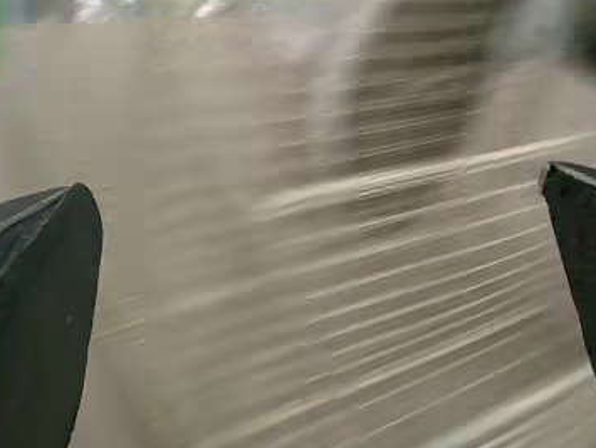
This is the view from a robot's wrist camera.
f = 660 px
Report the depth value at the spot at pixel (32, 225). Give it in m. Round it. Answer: 0.07m
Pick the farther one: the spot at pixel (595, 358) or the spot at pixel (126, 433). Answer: the spot at pixel (126, 433)
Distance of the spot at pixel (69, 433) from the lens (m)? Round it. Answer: 0.08m
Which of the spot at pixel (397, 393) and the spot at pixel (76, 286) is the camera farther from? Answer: the spot at pixel (397, 393)
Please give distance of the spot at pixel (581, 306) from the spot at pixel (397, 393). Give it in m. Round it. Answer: 0.22m
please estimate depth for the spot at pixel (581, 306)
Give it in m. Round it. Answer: 0.10m
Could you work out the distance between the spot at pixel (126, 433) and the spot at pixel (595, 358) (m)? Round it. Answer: 0.21m
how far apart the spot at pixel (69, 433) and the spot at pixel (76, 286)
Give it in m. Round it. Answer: 0.02m
